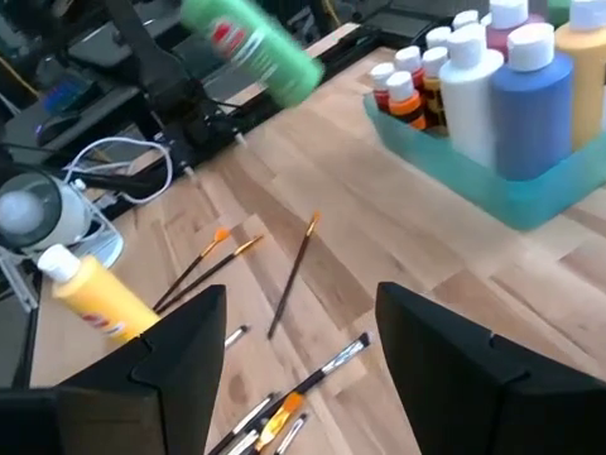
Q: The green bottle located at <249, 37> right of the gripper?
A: no
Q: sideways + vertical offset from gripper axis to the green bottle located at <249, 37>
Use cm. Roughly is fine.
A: Move the gripper 2 cm left and 8 cm up.
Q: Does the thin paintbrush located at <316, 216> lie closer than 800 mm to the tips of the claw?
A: yes
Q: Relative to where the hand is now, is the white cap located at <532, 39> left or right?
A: Looks like right.
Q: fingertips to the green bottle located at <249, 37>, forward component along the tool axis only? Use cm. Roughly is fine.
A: About 17 cm, forward only.
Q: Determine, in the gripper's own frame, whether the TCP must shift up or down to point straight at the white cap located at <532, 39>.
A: For pointing at the white cap located at <532, 39>, the required vertical shift in the end effector's frame is up.
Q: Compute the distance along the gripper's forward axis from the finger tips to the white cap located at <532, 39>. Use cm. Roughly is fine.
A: 21 cm.
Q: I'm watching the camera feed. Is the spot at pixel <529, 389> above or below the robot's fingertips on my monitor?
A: The spot at pixel <529, 389> appears below the robot's fingertips in the frame.
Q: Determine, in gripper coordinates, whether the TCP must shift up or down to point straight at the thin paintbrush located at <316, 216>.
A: You'd move down.
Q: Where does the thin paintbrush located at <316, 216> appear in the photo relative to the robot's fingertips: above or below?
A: The thin paintbrush located at <316, 216> appears above the robot's fingertips in the photo.
